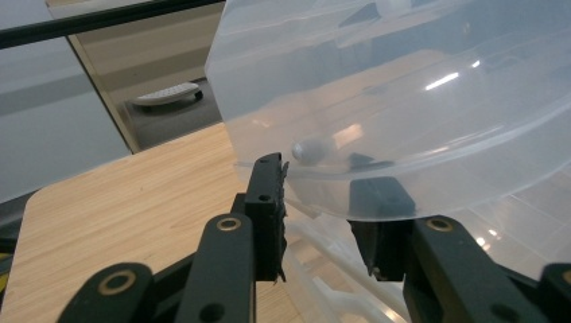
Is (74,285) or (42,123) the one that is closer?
(74,285)

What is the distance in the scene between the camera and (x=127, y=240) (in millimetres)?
322

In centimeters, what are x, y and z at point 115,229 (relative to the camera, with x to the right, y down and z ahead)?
(-19.7, 7.9, 33.5)

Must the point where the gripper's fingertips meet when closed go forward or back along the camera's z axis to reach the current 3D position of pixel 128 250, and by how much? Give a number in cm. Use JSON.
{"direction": "forward", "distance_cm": 19.7}

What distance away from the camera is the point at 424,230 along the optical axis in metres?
0.072

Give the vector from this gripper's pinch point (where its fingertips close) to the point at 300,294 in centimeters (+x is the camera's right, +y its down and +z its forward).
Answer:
(0.3, 10.8, 13.9)

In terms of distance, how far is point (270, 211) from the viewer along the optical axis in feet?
0.264

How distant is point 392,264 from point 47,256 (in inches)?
14.88

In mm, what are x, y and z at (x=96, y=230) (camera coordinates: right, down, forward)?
(-221, 81, 337)

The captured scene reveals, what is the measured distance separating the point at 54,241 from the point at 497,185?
41.7 cm

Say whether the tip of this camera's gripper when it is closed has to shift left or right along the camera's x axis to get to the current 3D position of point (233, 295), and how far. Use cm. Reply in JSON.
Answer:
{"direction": "left", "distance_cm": 1.9}

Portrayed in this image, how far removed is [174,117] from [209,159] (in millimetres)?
1471

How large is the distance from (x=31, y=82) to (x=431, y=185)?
1.409 metres

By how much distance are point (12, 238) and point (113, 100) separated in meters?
0.628

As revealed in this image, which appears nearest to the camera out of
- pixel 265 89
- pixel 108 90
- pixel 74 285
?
pixel 265 89

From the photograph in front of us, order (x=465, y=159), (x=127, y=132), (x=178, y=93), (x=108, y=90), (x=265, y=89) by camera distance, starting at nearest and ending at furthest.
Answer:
(x=465, y=159) < (x=265, y=89) < (x=108, y=90) < (x=127, y=132) < (x=178, y=93)

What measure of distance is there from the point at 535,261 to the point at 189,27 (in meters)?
1.360

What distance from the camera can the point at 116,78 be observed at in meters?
1.218

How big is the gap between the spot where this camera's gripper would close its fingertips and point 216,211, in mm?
251

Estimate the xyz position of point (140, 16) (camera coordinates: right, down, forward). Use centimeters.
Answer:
(-44.3, -43.9, 88.3)

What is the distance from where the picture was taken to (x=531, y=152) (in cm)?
7.3

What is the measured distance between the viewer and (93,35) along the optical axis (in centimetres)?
110.8

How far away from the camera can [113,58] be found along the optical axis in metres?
1.177

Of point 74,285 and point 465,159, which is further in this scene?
point 74,285

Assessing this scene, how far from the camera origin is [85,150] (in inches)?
49.93

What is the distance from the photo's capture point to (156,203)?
36.1 cm

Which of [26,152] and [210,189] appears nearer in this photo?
[210,189]
